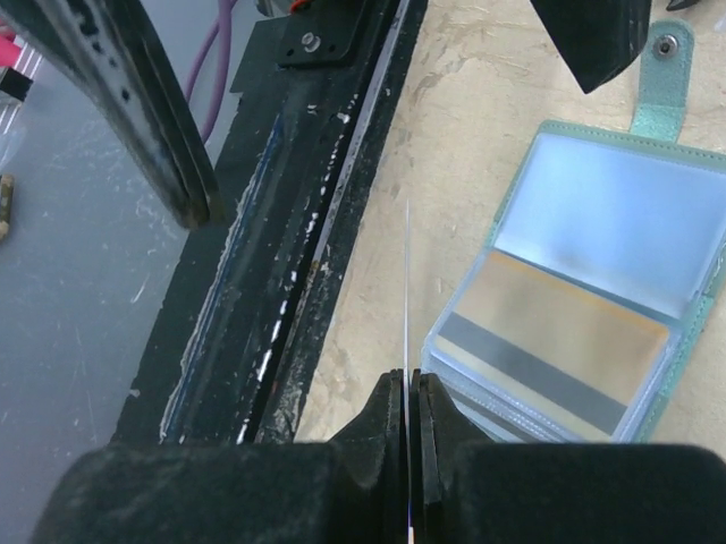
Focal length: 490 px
<question>Order point [199, 428] and point [514, 120] by distance to the camera: which is closest?</question>
<answer>Point [514, 120]</answer>
<question>What's the distance between point [427, 60] and point [655, 316]? [mm]</question>
<answer>213 millimeters</answer>
<question>distance from camera to point [655, 316]? [mm]</question>
<answer>184 millimeters</answer>
